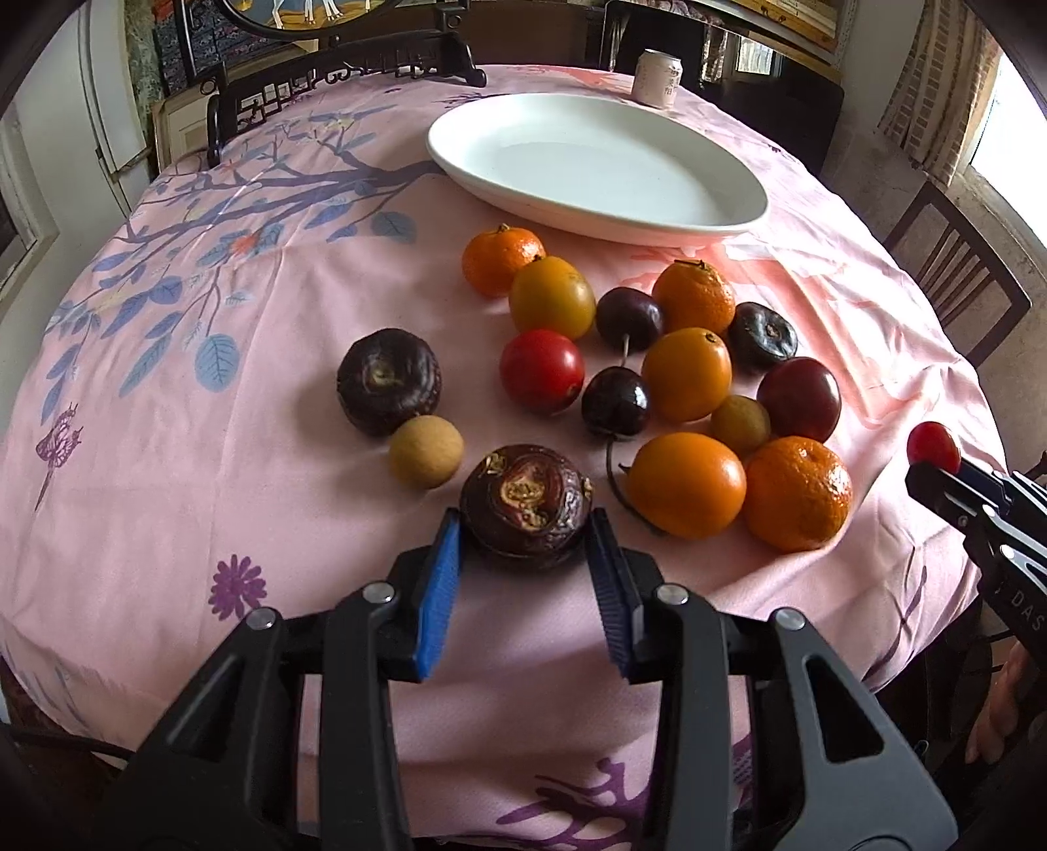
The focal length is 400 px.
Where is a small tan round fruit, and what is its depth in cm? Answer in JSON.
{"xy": [426, 447], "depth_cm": 12.2}
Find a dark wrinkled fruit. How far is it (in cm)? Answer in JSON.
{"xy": [390, 370], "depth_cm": 13.8}
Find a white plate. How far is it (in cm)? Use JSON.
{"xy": [590, 167], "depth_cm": 26.4}
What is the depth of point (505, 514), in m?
0.110
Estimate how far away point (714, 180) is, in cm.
26.6
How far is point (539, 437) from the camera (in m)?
0.148
